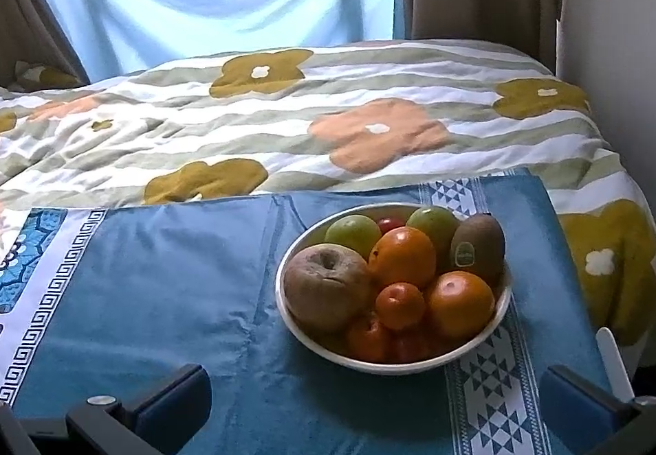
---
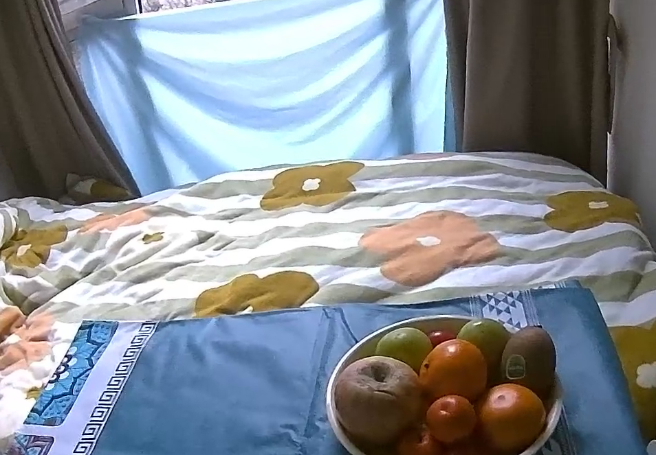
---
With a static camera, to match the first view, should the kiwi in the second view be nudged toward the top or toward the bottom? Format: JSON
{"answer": "toward the top"}
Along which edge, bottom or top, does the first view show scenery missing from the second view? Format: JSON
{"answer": "bottom"}
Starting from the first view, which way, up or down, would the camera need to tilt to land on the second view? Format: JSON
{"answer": "up"}
